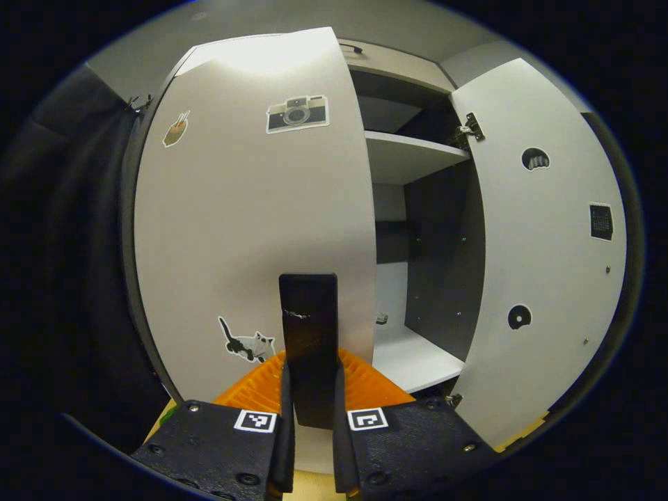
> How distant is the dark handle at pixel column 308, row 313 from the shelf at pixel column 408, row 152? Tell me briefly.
~15.1cm
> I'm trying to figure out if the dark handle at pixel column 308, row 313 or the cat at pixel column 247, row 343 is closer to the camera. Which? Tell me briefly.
The dark handle, I think.
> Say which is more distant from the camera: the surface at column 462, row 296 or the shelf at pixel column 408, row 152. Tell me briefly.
Looks like the surface at column 462, row 296.
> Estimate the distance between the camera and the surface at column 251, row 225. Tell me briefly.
13.4cm from the camera.
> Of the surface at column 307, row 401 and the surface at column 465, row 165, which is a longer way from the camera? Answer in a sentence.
My answer is the surface at column 465, row 165.
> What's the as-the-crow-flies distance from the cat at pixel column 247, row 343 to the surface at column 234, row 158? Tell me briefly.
Approximately 15.2cm.
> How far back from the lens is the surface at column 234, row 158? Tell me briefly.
Close to 12.9cm.
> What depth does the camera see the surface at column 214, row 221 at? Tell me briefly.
Depth: 13.1cm.
